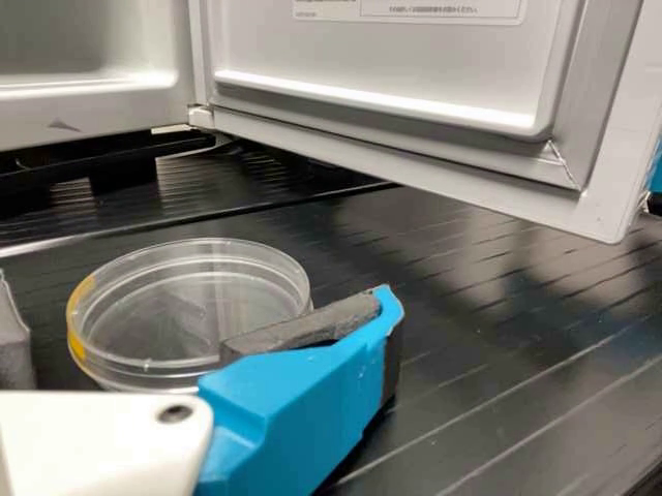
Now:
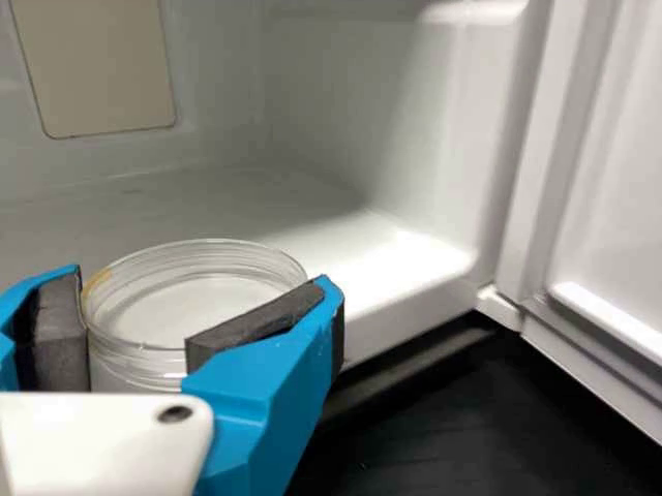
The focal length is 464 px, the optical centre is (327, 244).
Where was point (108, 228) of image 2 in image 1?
out of view
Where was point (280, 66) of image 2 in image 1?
out of view
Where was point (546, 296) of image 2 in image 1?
[217, 88]
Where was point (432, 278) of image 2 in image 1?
[145, 87]
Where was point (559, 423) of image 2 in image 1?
[243, 180]
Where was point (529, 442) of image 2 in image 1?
[220, 187]
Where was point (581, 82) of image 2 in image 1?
out of view
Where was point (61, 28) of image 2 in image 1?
out of view
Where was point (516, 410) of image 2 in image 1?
[217, 179]
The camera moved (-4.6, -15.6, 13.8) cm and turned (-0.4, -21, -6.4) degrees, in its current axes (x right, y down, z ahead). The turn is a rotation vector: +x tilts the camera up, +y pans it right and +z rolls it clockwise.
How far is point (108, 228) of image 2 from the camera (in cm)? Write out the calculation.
Match in image 1: out of view, so can't triangulate
Estimated depth ~ 33.2 cm
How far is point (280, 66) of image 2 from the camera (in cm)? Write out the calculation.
Match in image 1: out of view, so can't triangulate
Estimated depth ~ 41.2 cm
